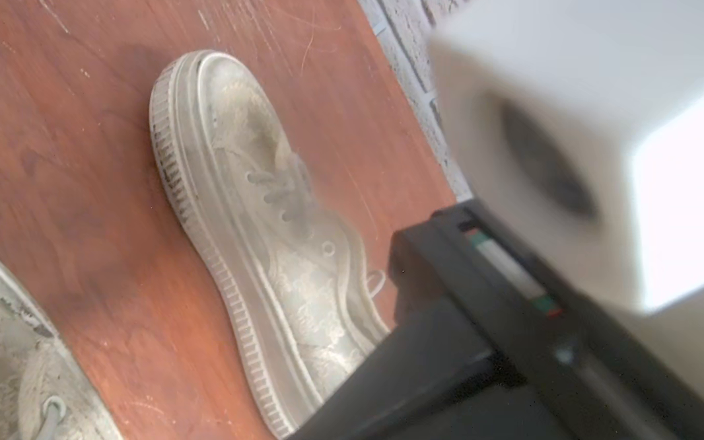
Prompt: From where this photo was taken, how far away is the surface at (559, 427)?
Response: 9.8 cm

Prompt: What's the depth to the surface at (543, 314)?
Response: 11.5 cm

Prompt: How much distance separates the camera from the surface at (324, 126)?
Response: 45.8 cm

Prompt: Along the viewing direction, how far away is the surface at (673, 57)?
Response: 5.0 cm

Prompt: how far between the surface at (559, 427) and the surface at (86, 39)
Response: 29.8 cm

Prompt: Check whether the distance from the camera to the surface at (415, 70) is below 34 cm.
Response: No

